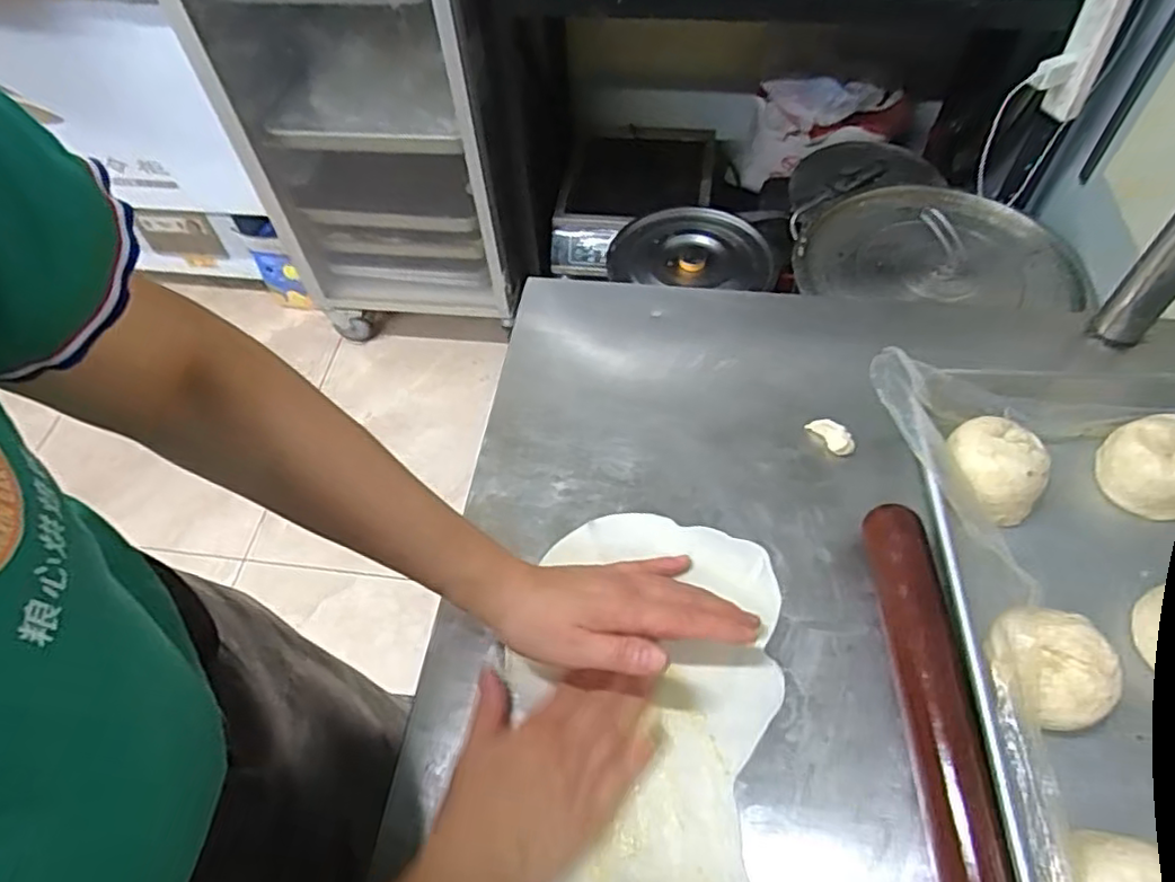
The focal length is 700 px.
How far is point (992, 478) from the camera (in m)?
0.470
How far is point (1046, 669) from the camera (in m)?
0.397
